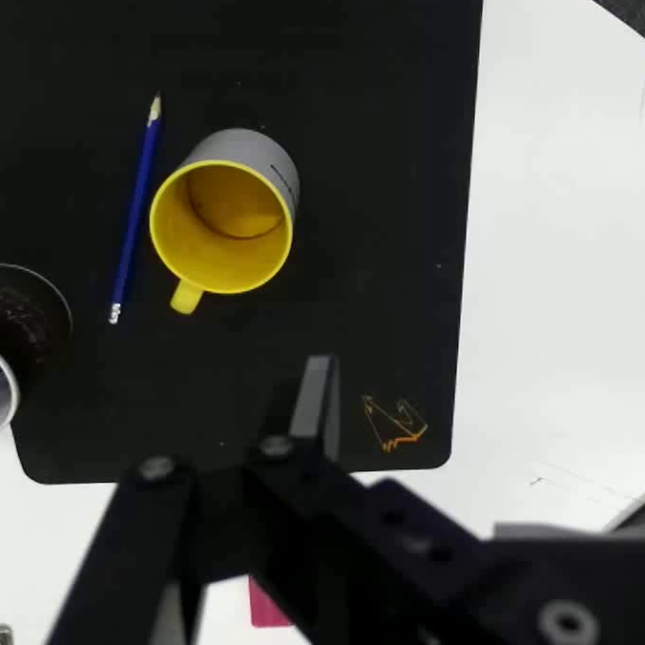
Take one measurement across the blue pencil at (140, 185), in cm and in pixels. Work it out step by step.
Actual size: about 17.9 cm
Opposite edges: (113, 324), (159, 94)
Size in pixels = sqrt((159 - 113)^2 + (324 - 94)^2) = 235 px
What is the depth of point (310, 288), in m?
0.51
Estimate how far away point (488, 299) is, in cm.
52.4
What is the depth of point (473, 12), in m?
0.43
